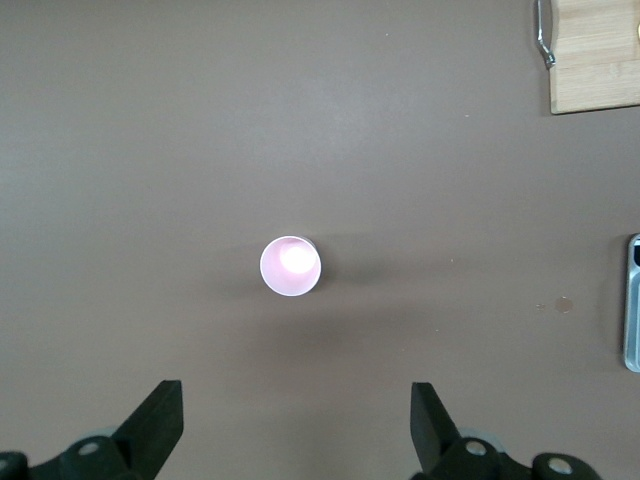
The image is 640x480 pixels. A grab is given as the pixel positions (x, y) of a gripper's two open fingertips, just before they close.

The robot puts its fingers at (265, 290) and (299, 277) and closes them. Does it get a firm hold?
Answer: No

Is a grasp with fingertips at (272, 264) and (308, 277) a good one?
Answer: No

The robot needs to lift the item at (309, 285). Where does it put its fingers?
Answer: [[256, 265], [321, 282]]

